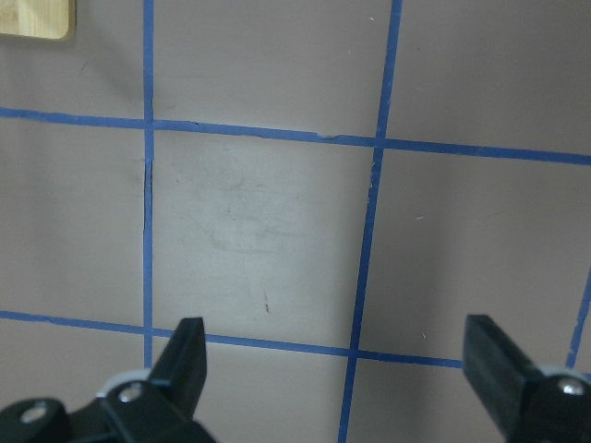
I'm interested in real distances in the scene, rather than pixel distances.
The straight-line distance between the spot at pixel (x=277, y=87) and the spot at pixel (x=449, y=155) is 0.185 m.
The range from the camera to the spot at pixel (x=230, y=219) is 0.464 m.
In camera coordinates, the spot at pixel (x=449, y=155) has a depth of 0.434 m.
